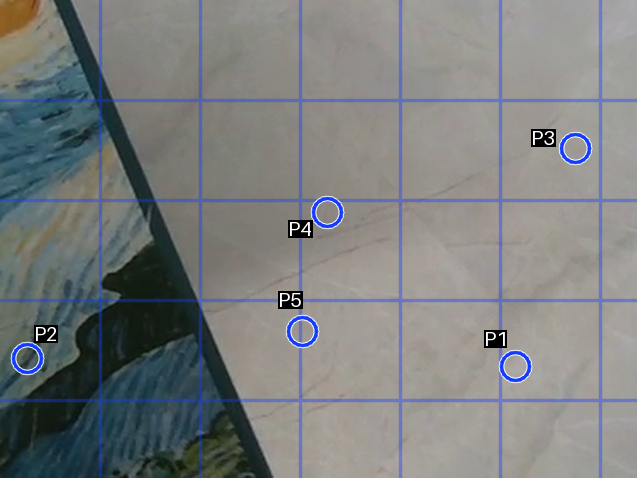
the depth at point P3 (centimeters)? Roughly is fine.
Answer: 22
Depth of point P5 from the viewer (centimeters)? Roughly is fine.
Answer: 18
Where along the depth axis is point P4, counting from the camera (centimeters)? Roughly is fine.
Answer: 19
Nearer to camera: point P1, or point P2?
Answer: point P2
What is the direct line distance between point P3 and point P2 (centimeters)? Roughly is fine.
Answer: 18
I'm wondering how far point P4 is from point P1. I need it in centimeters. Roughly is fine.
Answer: 7
